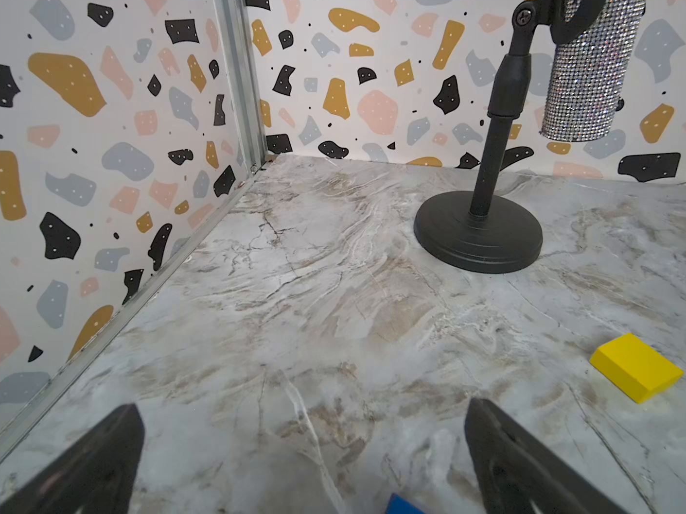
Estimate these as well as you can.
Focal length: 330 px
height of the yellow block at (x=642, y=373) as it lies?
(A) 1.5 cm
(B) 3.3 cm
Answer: A
